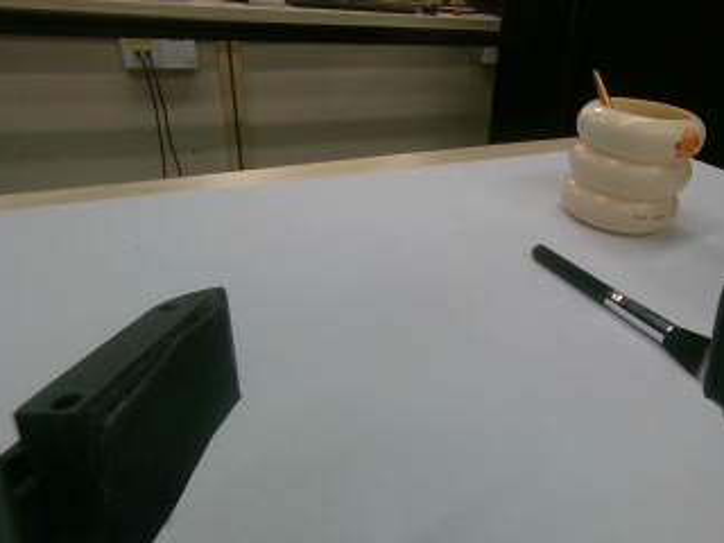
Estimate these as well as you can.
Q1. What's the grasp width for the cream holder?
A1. 9.7 cm

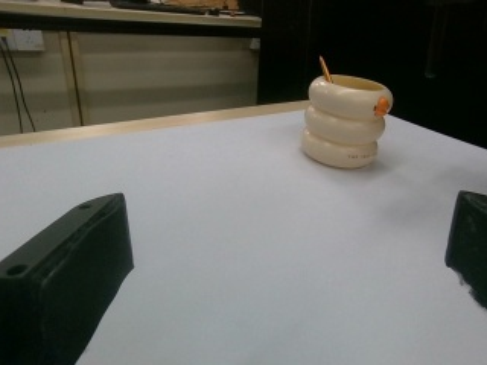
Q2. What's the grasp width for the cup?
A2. 9.7 cm

